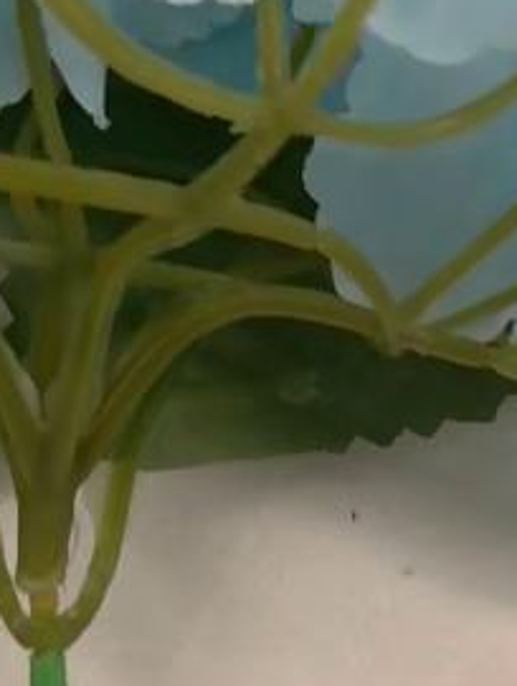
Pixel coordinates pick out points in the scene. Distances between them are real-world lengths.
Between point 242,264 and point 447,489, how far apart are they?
3.8 centimetres

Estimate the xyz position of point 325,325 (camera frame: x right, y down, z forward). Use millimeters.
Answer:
(8, -2, 113)

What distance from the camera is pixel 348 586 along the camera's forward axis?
121 millimetres

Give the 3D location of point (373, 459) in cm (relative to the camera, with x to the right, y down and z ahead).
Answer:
(1.4, 1.4, 12.0)

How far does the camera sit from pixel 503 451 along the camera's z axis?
0.120m

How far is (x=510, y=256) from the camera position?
3.71 inches

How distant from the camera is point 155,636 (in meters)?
0.121

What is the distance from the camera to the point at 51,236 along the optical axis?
0.105 metres

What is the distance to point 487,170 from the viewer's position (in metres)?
0.090

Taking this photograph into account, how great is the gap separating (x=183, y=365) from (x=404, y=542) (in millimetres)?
35

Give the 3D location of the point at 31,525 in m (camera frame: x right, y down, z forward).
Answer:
(-0.025, 0.020, 0.112)

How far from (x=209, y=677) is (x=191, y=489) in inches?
0.92

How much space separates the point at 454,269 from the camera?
9.4 centimetres

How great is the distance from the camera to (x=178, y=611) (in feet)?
0.395

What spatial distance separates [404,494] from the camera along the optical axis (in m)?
0.120
